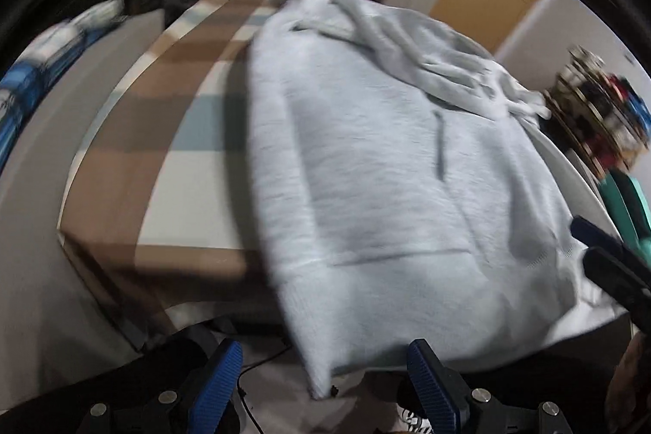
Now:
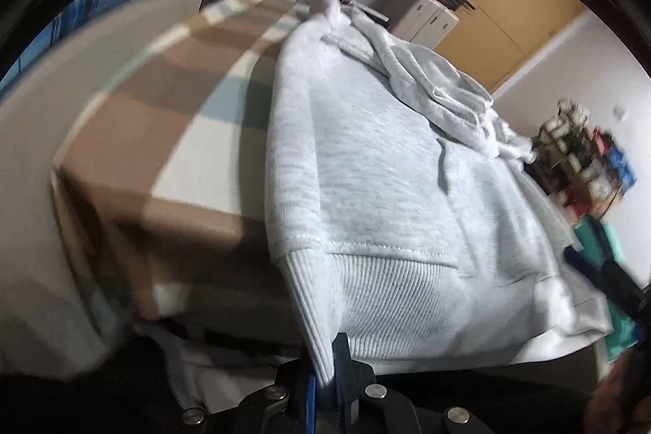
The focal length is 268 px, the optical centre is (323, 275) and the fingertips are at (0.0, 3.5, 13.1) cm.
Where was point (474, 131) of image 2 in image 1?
[474, 95]
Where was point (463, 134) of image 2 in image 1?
[462, 100]
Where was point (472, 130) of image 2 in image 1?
[472, 94]
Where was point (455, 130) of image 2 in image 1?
[453, 97]
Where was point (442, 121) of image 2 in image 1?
[437, 89]
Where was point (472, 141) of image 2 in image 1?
[474, 106]
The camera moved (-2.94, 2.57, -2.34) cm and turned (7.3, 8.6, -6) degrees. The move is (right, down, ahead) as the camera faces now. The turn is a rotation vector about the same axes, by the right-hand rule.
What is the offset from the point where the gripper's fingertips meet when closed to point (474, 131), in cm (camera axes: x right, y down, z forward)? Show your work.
In image 1: (474, 95)
Lens distortion: too large to triangulate
Depth by eye ≈ 20.4 cm
Right of the camera ≈ 14.9 cm
Down from the camera ≈ -14.2 cm
Offset = (right, down, depth) - fingertips = (14.9, -14.2, 20.4) - (0.0, 3.5, 13.1) = (14.9, -17.7, 7.3) cm
Between the fingers? no
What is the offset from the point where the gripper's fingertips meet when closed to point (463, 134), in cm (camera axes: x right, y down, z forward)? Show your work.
In image 1: (462, 100)
Lens distortion: too large to triangulate
Depth by eye ≈ 19.5 cm
Right of the camera ≈ 12.8 cm
Down from the camera ≈ -12.9 cm
Offset = (right, down, depth) - fingertips = (12.8, -12.9, 19.5) - (0.0, 3.5, 13.1) = (12.8, -16.4, 6.4) cm
Between the fingers? no
